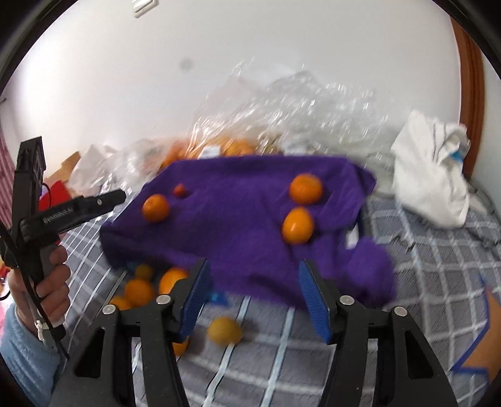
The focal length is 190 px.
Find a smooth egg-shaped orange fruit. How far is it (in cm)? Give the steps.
Pixel: (298, 226)
Opposite edges: (282, 225), (314, 225)
Size in the image = 314 − 282 = 32 px
True size ≈ 3.2 cm
Distance = focal length × true size ÷ size in the image = 190 × 3.2 ÷ 32 = 19.0 cm
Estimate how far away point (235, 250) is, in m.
0.209
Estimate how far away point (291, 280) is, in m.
0.139
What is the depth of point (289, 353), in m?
0.122
